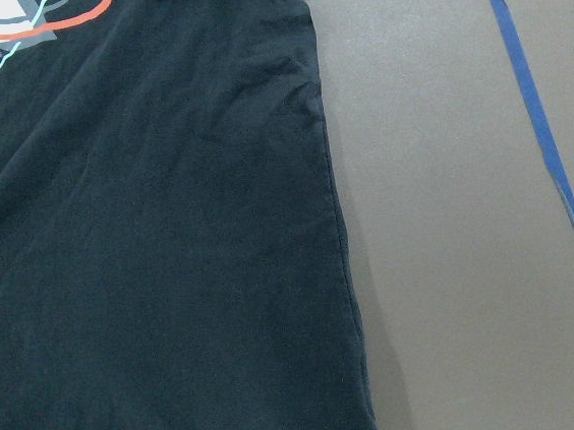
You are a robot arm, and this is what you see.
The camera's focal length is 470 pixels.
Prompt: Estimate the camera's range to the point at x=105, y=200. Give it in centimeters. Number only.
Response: 34.7

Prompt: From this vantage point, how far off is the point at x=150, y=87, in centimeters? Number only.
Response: 36.2

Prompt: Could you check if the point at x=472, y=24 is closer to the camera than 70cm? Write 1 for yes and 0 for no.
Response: 1

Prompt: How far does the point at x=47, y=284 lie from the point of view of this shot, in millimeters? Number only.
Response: 339

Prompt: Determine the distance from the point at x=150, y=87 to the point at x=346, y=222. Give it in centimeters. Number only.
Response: 18.3

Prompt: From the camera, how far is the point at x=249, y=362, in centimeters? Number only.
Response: 30.1

